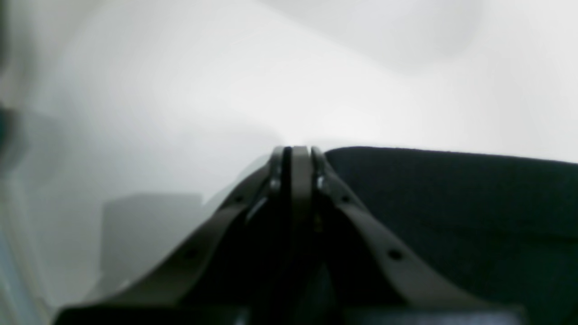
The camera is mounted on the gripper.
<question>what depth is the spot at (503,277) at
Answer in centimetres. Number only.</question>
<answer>12.3</answer>
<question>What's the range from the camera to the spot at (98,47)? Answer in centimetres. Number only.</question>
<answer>12.8</answer>
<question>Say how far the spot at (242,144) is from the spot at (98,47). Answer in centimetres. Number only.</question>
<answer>9.3</answer>
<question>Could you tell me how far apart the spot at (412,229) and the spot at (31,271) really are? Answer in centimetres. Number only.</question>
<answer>19.1</answer>
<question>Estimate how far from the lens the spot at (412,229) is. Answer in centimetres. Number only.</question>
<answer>12.1</answer>
